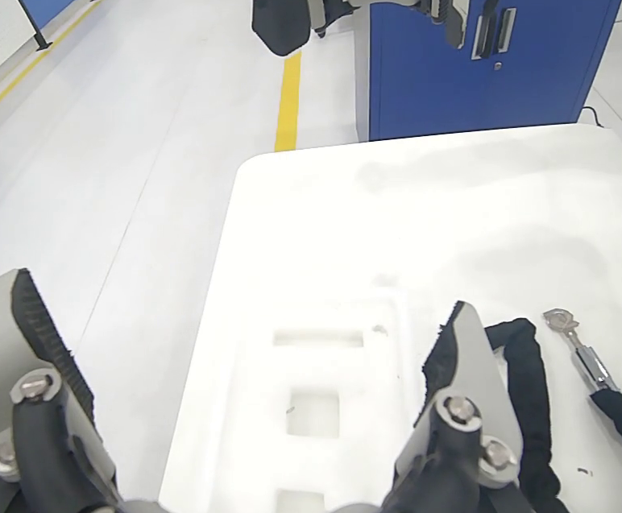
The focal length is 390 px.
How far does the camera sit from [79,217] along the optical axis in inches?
63.87

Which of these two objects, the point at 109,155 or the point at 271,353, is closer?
the point at 271,353

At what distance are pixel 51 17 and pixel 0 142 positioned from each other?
208.8 cm

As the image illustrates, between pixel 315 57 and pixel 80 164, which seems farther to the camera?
pixel 315 57

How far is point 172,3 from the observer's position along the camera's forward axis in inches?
136.91

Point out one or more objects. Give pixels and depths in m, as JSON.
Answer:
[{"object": "small key", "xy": [560, 318], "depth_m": 0.448}]

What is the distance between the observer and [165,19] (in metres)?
3.235

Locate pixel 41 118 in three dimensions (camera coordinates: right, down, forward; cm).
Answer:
(-179.8, -94.1, 237.6)

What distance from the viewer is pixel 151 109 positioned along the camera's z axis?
2204 millimetres

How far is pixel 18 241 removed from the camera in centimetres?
157.4

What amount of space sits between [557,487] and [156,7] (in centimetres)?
439.2

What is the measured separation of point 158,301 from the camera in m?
1.258

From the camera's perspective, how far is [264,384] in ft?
1.285

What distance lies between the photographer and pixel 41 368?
3.09 inches

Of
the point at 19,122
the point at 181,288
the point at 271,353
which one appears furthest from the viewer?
the point at 19,122

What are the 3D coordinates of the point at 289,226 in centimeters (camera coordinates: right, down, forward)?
(-3.3, -4.5, 59.2)

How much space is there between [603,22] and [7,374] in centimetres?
141.8

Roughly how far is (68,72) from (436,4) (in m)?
3.512
